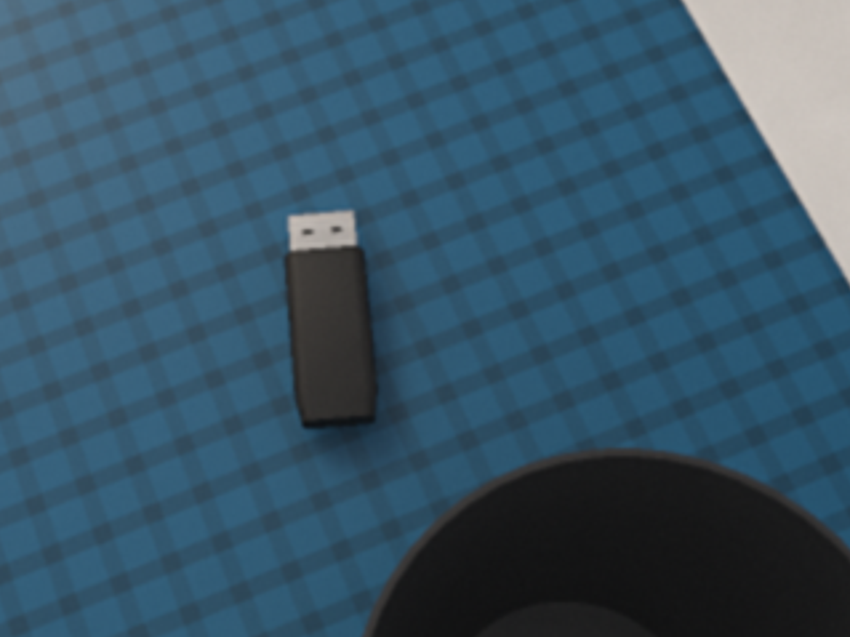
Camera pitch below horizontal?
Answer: about 71°
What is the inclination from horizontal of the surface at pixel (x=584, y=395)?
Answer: about 0°
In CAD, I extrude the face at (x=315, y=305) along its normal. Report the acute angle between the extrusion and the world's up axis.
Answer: about 0°
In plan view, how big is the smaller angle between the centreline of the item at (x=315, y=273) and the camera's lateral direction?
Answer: about 84°
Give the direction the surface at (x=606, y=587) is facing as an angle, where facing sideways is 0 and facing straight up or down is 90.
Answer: about 24°
